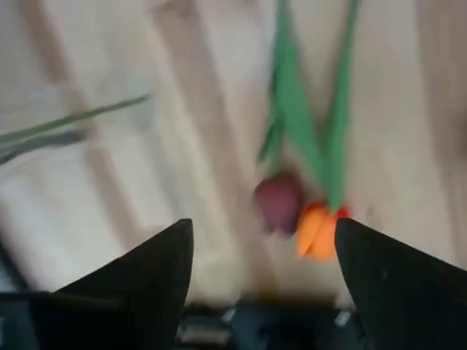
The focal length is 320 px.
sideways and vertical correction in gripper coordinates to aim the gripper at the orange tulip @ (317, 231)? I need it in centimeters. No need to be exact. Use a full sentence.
The sideways and vertical offset from the gripper's axis to the orange tulip @ (317, 231) is 5 cm right and 6 cm down.
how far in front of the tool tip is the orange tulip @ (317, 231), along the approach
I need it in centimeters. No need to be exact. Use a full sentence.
Counting only the direction the gripper points, the orange tulip @ (317, 231) is ahead of the jaw tips by 11 cm.
